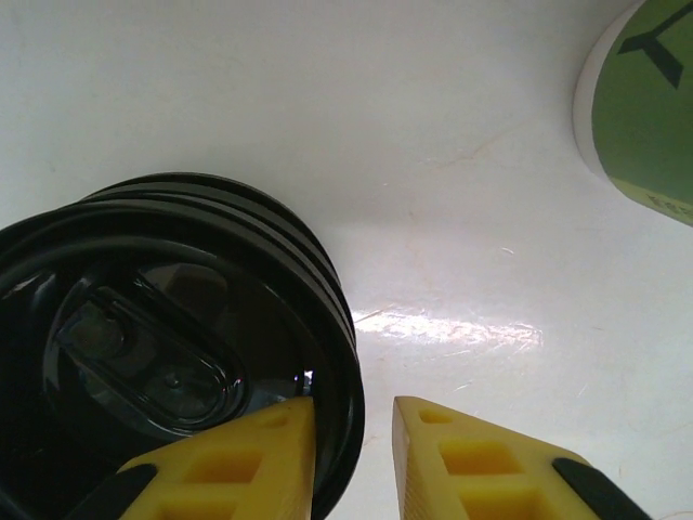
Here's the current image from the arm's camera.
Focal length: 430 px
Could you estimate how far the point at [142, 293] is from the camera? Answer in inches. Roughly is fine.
Around 4 inches
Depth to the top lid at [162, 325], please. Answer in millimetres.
Around 94 millimetres
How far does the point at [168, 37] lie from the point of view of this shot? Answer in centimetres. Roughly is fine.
Around 12 centimetres
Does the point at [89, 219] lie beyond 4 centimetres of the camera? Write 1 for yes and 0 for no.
1
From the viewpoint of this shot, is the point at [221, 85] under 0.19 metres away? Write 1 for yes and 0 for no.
1
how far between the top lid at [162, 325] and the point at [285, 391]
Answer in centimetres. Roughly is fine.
Around 3 centimetres
